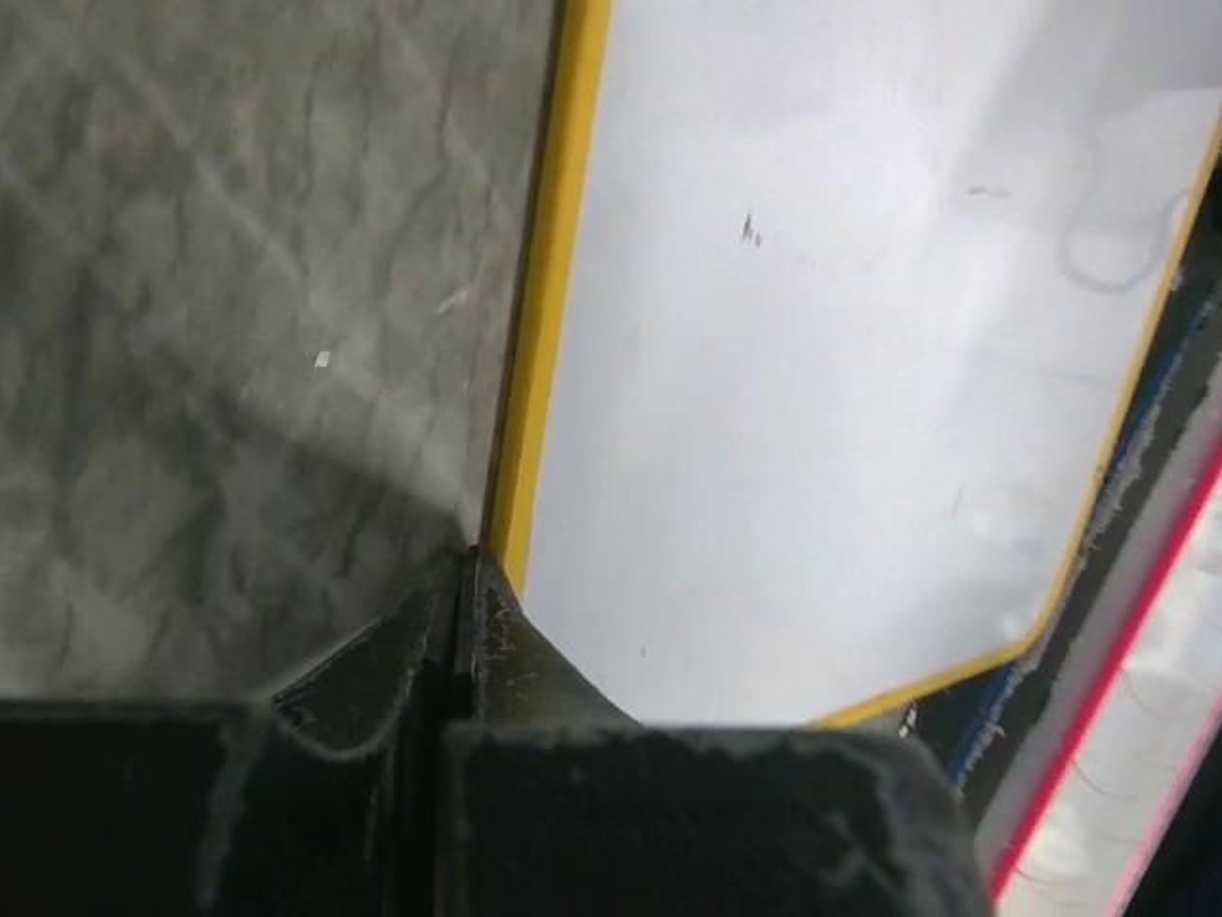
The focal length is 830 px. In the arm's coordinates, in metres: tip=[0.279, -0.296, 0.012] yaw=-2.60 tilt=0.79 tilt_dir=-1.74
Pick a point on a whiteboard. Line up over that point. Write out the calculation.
Whiteboard: at (862, 224)
Going straight down, the gripper lands at: (460, 557)
Error right in the image ≈ 0.105 m
Error up in the image ≈ 0.057 m
Image right, in the arm's axes = (cos(yaw), sin(yaw)) = (cos(-2.60), sin(-2.60)) = (-0.857, -0.516)
Image up, in the arm's axes = (-sin(yaw), cos(yaw)) = (0.516, -0.857)
Move = error right * image right + error up * image up = 0.105 * (-0.857, -0.516) + 0.057 * (0.516, -0.857) = (-0.061, -0.103) m
New position = tip + move = (0.279, -0.296) + (-0.061, -0.103) = (0.218, -0.399) m
Length of the move = sqrt((-0.061)^2 + (-0.103)^2) = 0.120 m
Already lined up (within 0.02 m)? 0.120 >= 0.02, so no
